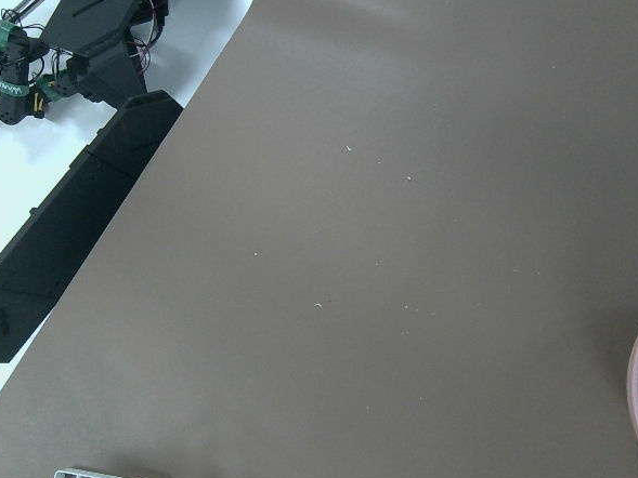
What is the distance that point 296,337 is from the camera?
1.608 feet

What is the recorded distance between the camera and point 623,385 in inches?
16.35

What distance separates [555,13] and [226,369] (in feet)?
1.59

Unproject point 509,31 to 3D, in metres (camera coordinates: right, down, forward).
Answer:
(0.193, -0.211, 0.511)

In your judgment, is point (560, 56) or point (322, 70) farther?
point (322, 70)

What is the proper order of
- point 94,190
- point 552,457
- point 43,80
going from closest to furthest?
point 552,457 → point 94,190 → point 43,80

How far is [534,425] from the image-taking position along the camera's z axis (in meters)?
0.42

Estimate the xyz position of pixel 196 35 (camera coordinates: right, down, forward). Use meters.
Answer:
(-0.179, -0.300, 0.735)

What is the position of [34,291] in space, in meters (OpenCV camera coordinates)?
(-0.340, 0.063, 0.599)

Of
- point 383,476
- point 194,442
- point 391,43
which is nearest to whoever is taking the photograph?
point 383,476

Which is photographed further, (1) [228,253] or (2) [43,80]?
(2) [43,80]

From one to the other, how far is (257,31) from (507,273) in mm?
387

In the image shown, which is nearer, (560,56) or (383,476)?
(383,476)

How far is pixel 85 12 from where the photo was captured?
0.63 m

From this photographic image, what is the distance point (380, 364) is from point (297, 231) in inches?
6.10

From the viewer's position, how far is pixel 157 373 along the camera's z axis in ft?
1.70

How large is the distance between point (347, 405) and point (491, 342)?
141mm

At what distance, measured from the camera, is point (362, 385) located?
0.46 metres

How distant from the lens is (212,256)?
1.746 feet

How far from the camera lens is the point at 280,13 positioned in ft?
1.91

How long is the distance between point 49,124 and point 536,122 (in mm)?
679

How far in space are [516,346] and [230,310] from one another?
0.27 metres

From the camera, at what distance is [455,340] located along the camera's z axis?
1.490ft
